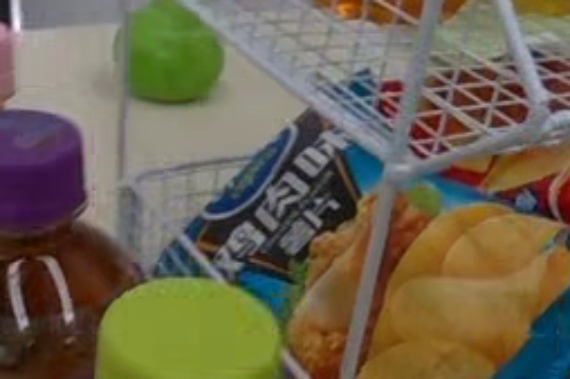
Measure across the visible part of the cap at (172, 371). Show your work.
Actual size ≈ 2.7 cm
Edges: (96, 368), (276, 377)
Apparent size = √((276 − 96)² + (377 − 368)²) = 180 px
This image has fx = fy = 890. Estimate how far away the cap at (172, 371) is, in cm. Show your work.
Distance from the camera = focal length × actual size / apparent size = 890 × 2.7 / 180 = 13.3 cm
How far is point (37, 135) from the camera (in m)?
0.20
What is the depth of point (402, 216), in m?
0.29
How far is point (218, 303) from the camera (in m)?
0.14
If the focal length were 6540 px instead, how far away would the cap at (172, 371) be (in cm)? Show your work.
Distance from the camera = focal length × actual size / apparent size = 6540 × 2.7 / 180 = 98.1 cm
